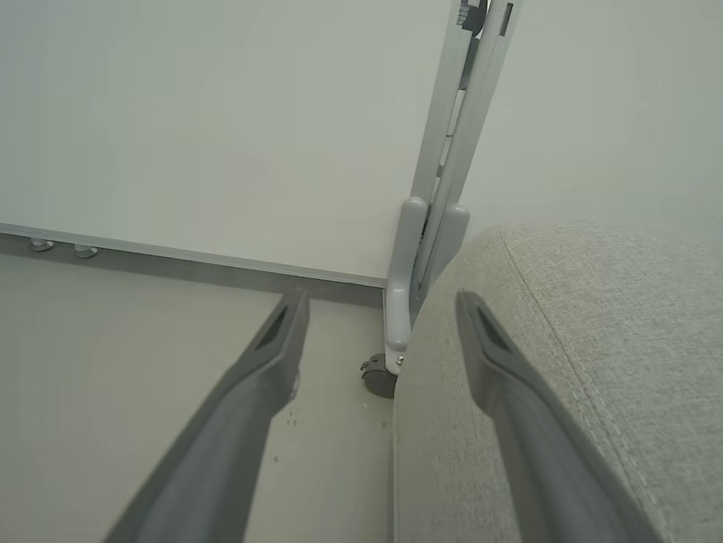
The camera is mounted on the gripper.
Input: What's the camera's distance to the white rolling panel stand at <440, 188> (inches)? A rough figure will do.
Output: approximately 22 in
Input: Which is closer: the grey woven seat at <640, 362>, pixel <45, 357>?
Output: the grey woven seat at <640, 362>
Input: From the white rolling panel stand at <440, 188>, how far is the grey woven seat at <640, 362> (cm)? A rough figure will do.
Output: approximately 44 cm
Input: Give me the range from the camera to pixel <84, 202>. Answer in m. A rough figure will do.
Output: approximately 0.59 m
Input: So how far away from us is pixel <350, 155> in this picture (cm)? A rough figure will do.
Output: approximately 54 cm
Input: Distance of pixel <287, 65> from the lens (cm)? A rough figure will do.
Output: approximately 48 cm
